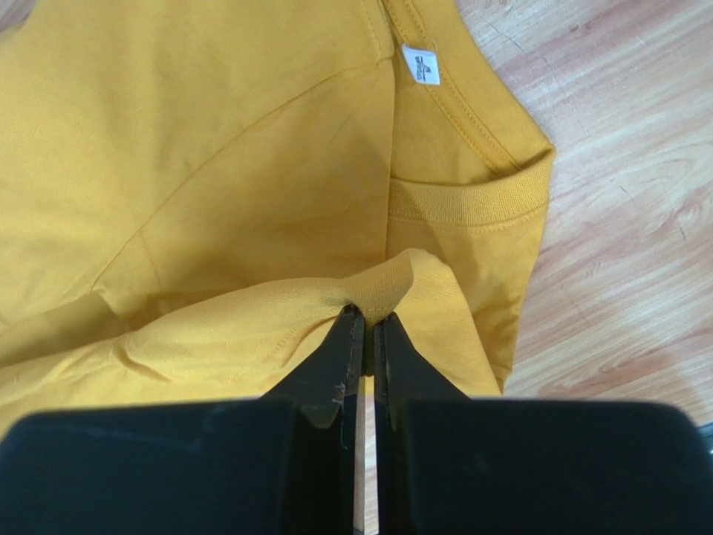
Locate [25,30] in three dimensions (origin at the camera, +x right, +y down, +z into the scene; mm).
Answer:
(-147, -106, 217)

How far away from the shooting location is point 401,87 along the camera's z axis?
0.705 ft

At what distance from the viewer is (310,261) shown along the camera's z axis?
0.836 ft

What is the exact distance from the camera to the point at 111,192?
25.3 cm

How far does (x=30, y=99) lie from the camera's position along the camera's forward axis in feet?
0.760

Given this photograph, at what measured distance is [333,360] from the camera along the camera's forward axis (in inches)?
4.03

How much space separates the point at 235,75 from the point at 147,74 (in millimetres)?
41

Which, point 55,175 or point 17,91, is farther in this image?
point 55,175

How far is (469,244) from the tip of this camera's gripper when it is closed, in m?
0.109

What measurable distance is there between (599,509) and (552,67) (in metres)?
0.216

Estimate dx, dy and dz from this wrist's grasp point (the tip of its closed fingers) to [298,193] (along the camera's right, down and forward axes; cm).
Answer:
(-3.4, -5.4, 9.2)

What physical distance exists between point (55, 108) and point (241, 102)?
91mm

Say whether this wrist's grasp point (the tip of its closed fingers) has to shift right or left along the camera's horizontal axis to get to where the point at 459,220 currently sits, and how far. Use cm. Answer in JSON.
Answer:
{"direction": "right", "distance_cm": 4.6}

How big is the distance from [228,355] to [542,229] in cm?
17.2

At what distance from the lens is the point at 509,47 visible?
0.667 ft

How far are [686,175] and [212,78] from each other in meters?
0.228

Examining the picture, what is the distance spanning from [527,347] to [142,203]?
228mm

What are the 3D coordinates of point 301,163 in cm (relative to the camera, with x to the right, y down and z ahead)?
(-2.6, -5.1, 23.5)

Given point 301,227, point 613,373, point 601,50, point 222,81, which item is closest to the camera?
point 601,50

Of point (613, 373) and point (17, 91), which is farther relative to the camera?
point (613, 373)

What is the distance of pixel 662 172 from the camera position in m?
0.222

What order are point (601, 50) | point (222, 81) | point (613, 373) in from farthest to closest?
1. point (613, 373)
2. point (222, 81)
3. point (601, 50)

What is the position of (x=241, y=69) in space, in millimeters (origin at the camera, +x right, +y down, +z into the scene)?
(-52, -90, 218)

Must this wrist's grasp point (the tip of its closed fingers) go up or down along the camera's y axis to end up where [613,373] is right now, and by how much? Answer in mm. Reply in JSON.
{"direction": "down", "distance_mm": 47}

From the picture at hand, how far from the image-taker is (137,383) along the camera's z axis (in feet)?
0.970

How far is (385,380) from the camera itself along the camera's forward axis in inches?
3.57
